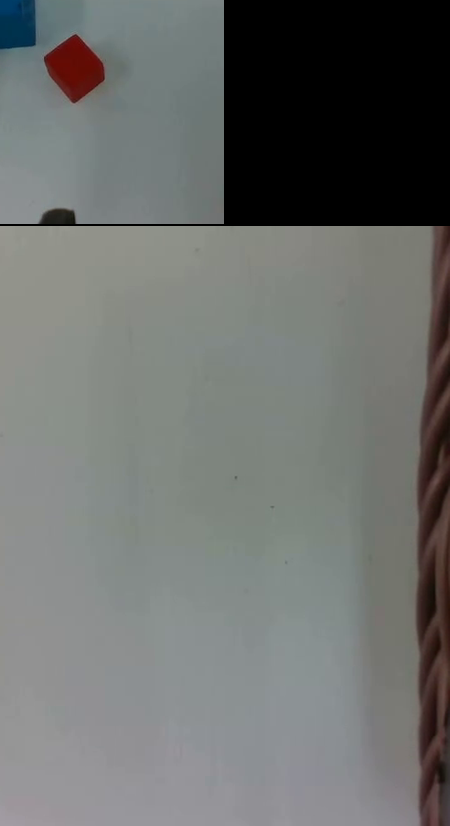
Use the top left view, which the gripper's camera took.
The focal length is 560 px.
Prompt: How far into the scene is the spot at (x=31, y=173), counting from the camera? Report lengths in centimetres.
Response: 36.8

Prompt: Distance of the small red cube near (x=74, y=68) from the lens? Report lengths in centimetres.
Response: 36.1

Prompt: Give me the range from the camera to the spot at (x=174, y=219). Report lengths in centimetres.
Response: 35.1

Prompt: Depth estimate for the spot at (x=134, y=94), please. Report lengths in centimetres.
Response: 38.1

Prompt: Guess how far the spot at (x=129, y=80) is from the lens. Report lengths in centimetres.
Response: 38.5

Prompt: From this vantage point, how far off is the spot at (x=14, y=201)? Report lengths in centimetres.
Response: 36.2

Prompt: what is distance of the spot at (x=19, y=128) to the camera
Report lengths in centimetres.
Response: 37.9

